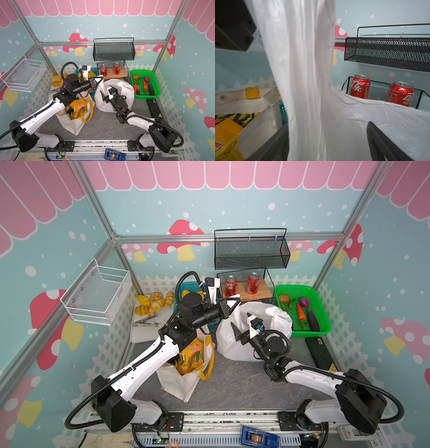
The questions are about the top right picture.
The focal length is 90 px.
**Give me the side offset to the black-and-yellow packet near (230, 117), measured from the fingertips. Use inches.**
Left: 11 inches.

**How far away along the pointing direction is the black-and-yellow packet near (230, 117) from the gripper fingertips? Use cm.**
12 centimetres.

